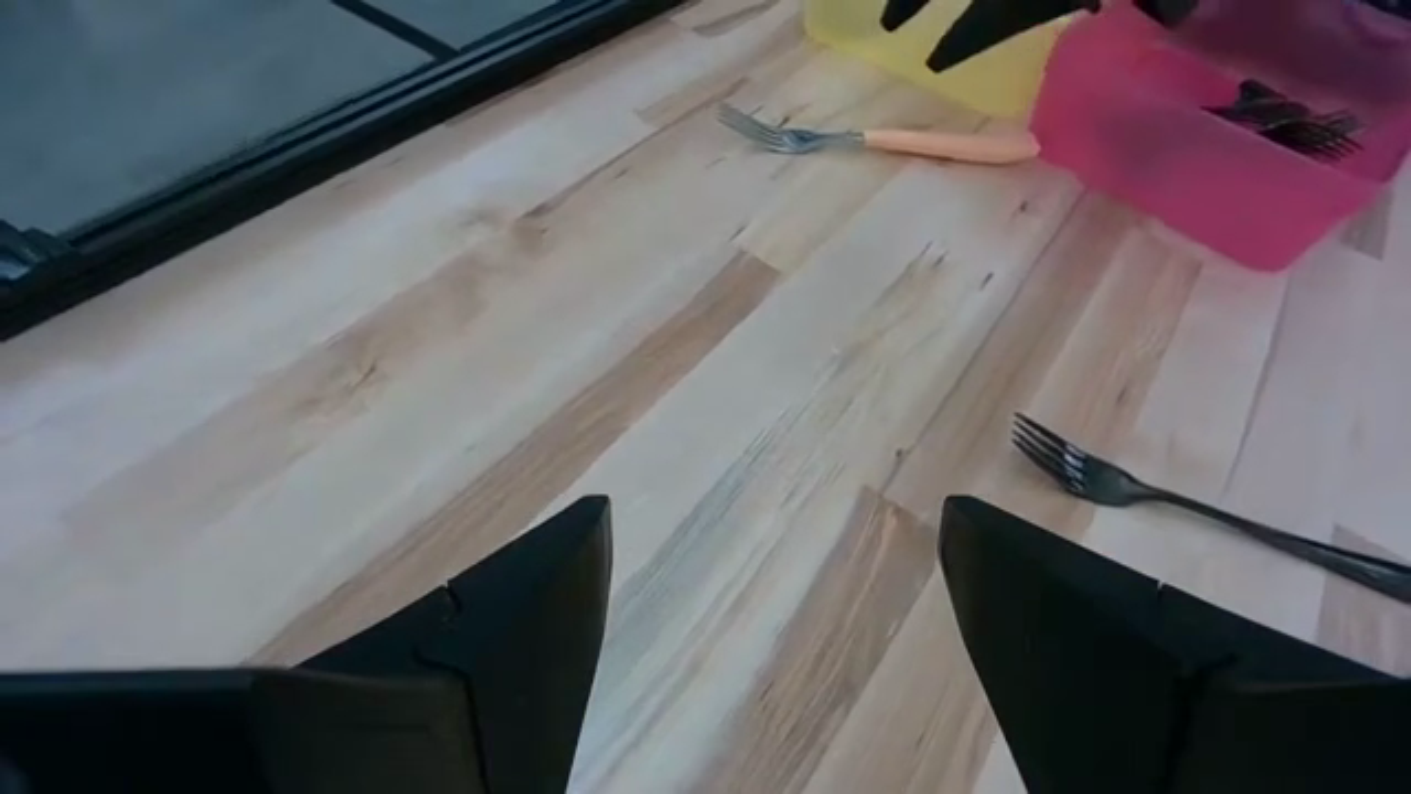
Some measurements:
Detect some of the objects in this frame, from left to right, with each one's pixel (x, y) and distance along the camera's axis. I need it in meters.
1. black fork: [1081, 473], 0.307 m
2. pink plastic bin: [1123, 93], 0.401 m

